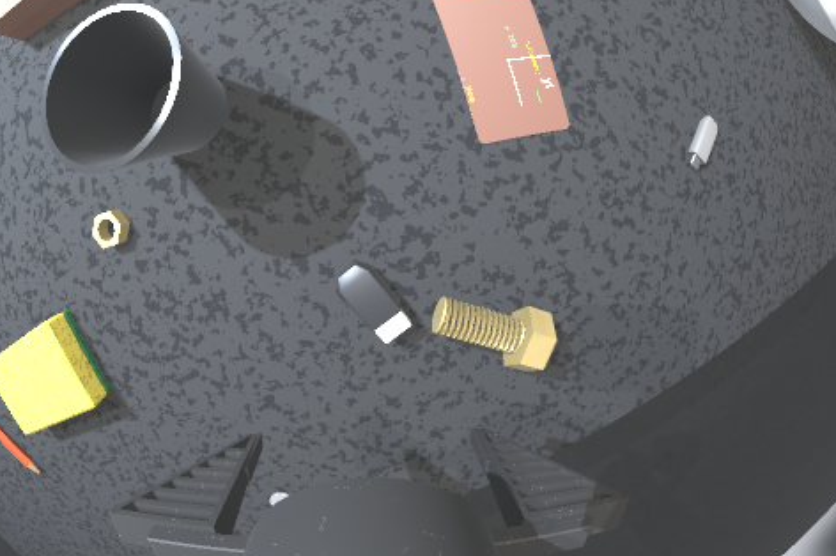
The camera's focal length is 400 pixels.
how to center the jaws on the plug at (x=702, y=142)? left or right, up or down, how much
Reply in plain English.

The move is 0.208 metres right and 0.145 metres up.

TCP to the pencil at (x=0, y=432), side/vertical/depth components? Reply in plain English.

It's 0.334 metres left, 0.077 metres down and 0.086 metres forward.

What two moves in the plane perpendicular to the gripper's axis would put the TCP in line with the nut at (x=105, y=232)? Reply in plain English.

The move is 0.150 metres left and 0.081 metres up.

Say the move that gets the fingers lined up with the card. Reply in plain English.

0.071 metres right and 0.165 metres up should do it.

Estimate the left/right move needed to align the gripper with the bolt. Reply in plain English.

0.069 metres right to line up with the bolt.

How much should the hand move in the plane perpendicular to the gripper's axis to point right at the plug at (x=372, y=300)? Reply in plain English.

The move is 0.004 metres right and 0.039 metres up.

